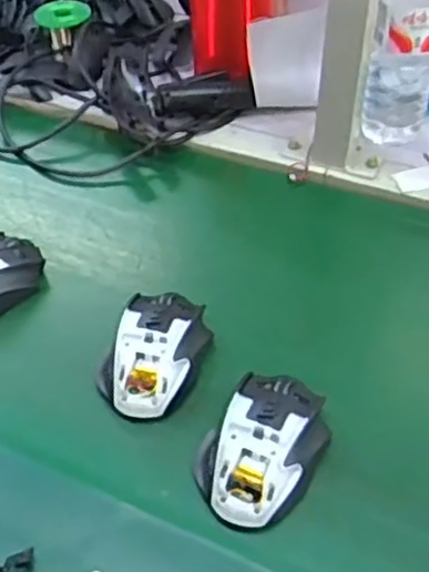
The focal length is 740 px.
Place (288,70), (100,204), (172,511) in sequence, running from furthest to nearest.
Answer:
(288,70) > (100,204) > (172,511)

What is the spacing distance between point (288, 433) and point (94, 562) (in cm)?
14.8

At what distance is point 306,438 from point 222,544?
8.9 cm

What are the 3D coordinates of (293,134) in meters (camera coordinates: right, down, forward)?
(0.086, -0.166, 0.816)

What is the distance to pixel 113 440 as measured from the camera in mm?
538

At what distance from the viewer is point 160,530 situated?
19.09 inches

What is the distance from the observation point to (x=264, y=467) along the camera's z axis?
0.496 m

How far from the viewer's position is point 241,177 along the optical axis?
782 mm

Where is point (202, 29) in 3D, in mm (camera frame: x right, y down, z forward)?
(-14, -295, 842)

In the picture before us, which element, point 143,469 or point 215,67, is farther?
point 215,67

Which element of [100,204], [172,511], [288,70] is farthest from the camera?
[288,70]

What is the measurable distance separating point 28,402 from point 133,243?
0.196m

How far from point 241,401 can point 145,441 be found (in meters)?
0.077

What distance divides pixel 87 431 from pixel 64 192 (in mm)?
297

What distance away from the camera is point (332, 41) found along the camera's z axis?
2.234ft

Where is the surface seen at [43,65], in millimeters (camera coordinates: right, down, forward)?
(-211, -272, 893)

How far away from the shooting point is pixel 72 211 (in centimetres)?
72.8

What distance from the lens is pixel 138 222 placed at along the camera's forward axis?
715 mm

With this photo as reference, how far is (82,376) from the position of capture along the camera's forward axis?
584 mm

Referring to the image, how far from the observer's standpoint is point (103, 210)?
73.1 centimetres

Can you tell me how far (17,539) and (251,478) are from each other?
0.155 meters

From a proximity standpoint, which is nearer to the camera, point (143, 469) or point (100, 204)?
point (143, 469)

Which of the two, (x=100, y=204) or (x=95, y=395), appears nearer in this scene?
(x=95, y=395)
